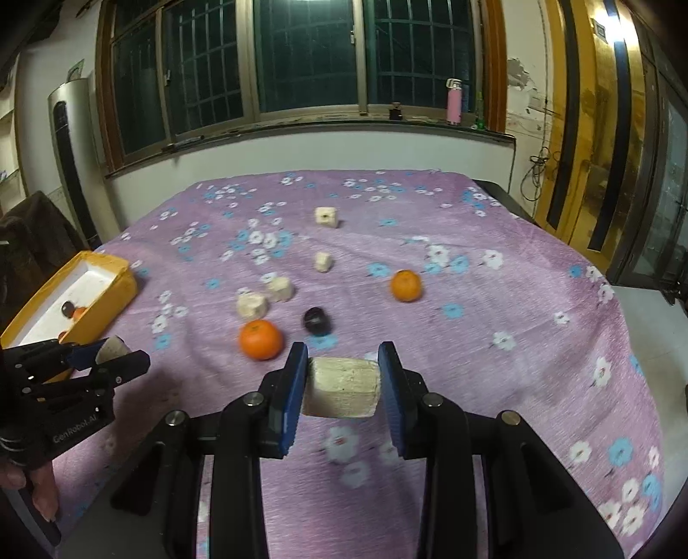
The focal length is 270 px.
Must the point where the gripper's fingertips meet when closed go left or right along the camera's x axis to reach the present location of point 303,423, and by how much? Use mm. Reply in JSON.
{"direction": "left", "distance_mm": 25}

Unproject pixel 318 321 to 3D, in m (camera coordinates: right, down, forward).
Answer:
(-0.018, 0.031, 0.211)

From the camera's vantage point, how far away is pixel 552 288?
0.692ft

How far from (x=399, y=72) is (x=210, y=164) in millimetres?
1127

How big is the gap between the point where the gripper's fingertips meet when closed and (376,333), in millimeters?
93

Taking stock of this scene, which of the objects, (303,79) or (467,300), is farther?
(303,79)

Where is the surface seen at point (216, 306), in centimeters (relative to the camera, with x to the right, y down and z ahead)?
(-12.6, 2.4, 24.9)

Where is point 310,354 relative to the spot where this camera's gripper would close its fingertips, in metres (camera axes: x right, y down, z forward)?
(-0.025, 0.019, 0.074)

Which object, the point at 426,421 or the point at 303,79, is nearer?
the point at 426,421

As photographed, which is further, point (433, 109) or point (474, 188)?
point (433, 109)

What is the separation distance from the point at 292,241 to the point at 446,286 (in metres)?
0.190

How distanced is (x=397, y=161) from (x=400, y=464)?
122.5 cm

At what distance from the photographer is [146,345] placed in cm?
20.9

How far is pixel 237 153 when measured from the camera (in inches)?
46.85

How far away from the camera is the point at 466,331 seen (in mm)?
209

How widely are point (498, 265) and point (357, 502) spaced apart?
254 mm

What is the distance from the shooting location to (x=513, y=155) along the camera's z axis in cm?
97.0

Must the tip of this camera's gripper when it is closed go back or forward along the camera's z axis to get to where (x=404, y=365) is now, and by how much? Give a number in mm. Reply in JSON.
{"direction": "forward", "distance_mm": 60}

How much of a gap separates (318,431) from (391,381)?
96 mm

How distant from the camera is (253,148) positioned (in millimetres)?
1168

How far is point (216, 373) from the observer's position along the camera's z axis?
187 millimetres

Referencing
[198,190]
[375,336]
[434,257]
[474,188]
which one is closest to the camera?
[375,336]

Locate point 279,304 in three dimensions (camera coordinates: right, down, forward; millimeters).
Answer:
(-59, 20, 250)

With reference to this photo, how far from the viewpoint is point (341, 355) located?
0.660 ft

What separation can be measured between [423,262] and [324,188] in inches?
12.40

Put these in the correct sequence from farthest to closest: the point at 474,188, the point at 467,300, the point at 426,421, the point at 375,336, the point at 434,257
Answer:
the point at 474,188 → the point at 434,257 → the point at 467,300 → the point at 375,336 → the point at 426,421

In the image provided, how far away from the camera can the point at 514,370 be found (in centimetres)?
16.8
